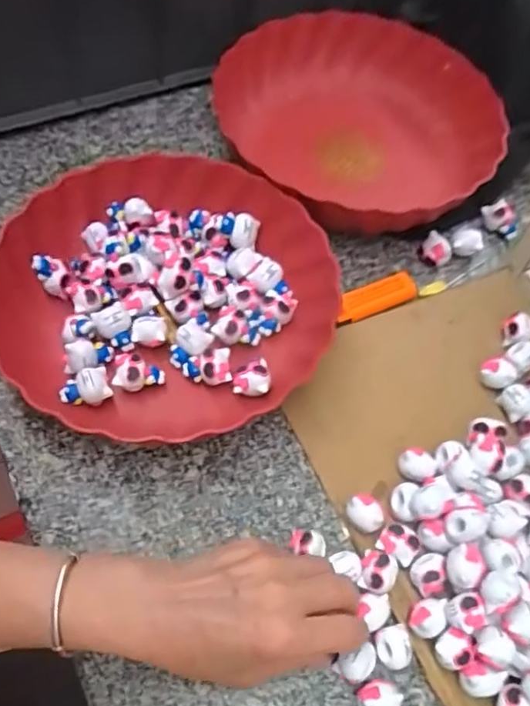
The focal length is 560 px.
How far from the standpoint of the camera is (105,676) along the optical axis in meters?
0.303

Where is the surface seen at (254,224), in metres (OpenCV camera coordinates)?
(-0.009, -0.093, 0.483)

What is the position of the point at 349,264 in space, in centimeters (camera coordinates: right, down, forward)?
(7.1, -6.6, 50.7)

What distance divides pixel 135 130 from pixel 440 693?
0.544m

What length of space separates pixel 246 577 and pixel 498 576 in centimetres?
15.5

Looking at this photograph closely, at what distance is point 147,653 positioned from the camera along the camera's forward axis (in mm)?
261

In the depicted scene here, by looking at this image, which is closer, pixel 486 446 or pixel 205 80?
pixel 486 446

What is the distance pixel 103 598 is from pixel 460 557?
0.212m

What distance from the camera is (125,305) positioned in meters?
0.439

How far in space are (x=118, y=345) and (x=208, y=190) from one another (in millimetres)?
148

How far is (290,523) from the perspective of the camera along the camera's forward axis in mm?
369

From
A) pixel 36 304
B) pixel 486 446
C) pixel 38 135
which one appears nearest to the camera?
pixel 486 446

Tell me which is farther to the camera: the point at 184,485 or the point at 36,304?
the point at 36,304

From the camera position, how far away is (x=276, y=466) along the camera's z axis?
0.393 meters

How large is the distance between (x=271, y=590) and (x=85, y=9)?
0.523 m

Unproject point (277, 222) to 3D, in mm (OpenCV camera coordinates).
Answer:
(9, -94, 482)

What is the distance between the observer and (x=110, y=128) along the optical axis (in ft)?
1.925

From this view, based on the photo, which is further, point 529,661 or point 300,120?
point 300,120

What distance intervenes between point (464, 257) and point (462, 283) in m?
0.026

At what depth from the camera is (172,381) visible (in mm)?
419

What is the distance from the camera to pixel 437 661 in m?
0.302

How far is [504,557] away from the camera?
324mm

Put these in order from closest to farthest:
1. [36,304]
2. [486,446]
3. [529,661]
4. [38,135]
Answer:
[529,661], [486,446], [36,304], [38,135]
